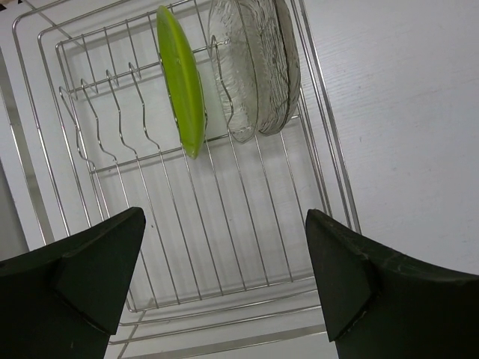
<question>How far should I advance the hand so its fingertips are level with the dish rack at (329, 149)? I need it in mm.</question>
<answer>182 millimetres</answer>
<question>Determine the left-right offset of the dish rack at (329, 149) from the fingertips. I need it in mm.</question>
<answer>right 123 millimetres</answer>
